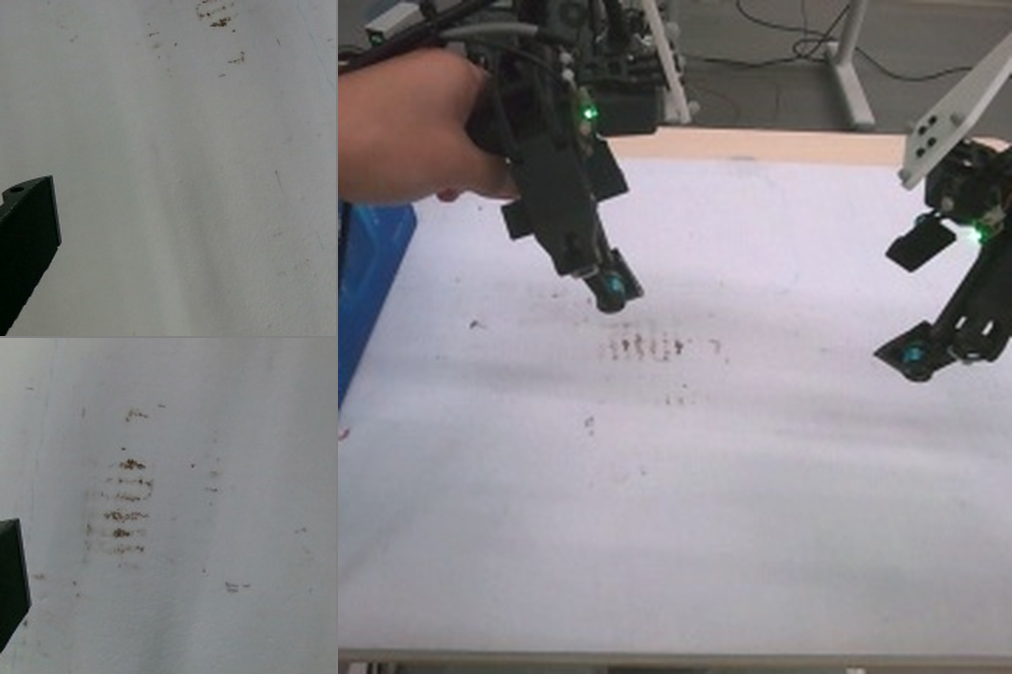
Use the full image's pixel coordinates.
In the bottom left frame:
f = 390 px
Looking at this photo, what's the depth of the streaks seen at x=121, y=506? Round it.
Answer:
~26 centimeters.
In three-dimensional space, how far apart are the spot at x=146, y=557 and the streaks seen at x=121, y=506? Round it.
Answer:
~4 centimeters.
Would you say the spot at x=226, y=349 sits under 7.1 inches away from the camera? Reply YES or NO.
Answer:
NO.
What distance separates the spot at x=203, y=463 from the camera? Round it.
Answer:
~26 centimeters.
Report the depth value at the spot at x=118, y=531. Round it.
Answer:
~25 centimeters.
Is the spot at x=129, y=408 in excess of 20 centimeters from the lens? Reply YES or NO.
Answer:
YES.
